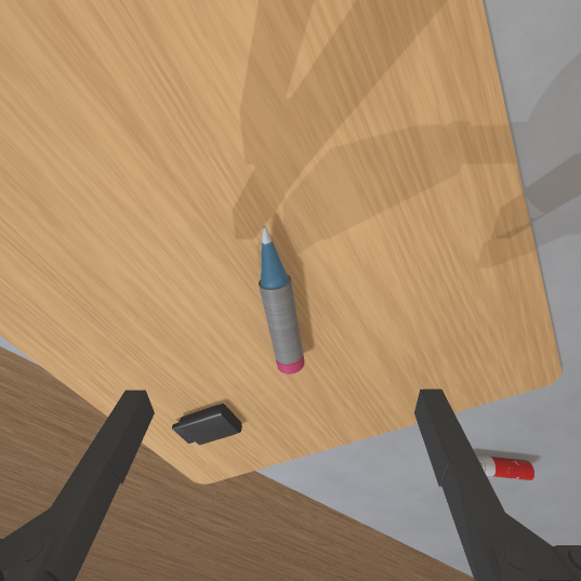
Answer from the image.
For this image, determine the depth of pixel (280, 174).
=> 6.0 inches.
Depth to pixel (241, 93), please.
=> 5.3 inches.
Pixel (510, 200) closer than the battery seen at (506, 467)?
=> Yes.
